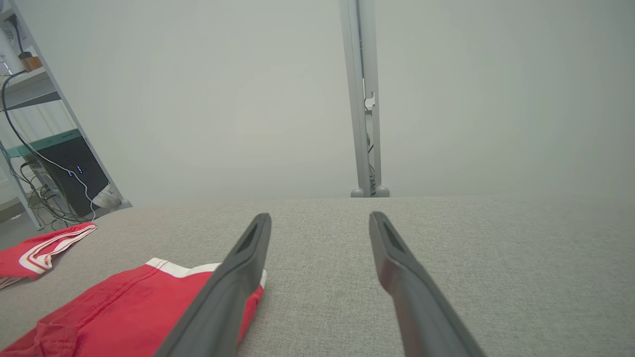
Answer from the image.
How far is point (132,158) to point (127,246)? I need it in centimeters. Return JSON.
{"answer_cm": 65.0}
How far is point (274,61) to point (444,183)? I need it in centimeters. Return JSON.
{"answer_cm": 55.5}
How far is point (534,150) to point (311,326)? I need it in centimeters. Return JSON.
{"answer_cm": 67.5}
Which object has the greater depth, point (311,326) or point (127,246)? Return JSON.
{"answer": "point (127,246)"}
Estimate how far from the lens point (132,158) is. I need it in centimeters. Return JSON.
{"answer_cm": 89.3}
